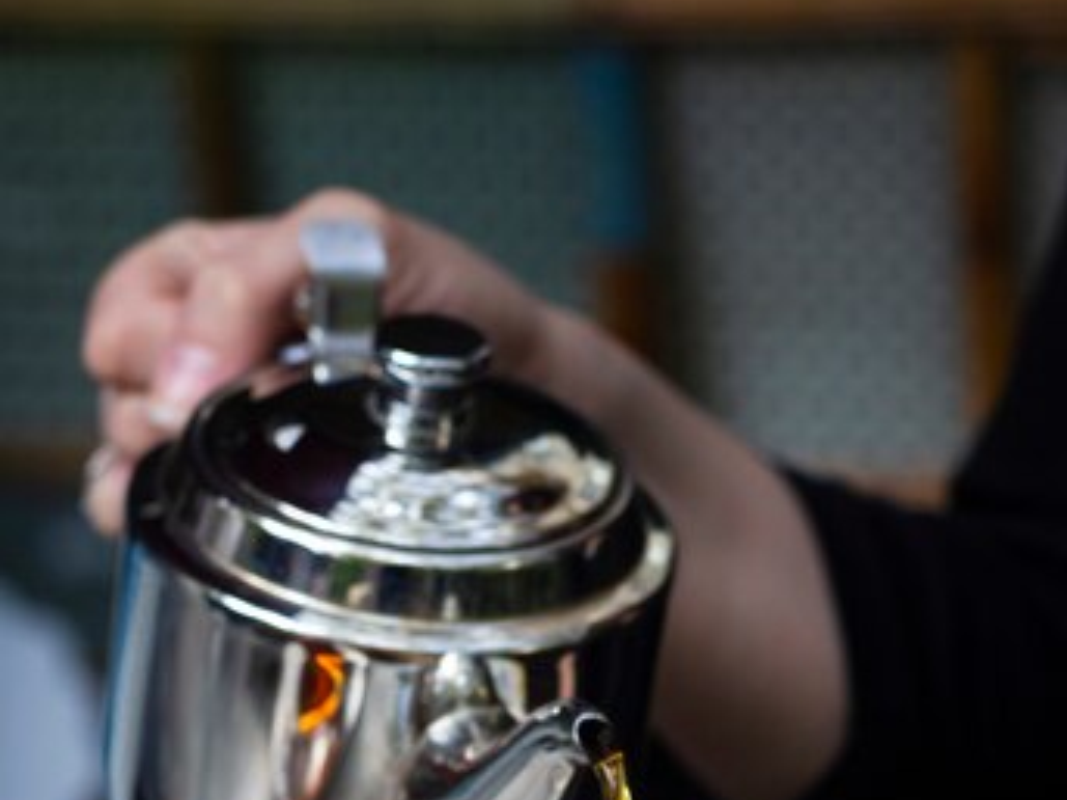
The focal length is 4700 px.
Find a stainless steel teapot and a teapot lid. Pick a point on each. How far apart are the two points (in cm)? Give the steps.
Stainless steel teapot: pixel (368, 633), depth ≈ 84.7 cm
Teapot lid: pixel (409, 496), depth ≈ 85.5 cm
Gap across the image ≈ 2.6 cm
Depth gap = 85.5 - 84.7 = 0.8 cm
Total distance = sqrt(gap across the image^2 + depth gap^2) = sqrt(2.6^2 + 0.8^2) = 2.7 cm
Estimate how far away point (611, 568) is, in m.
0.87
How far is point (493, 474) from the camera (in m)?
0.87
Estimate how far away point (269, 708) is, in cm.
86.6
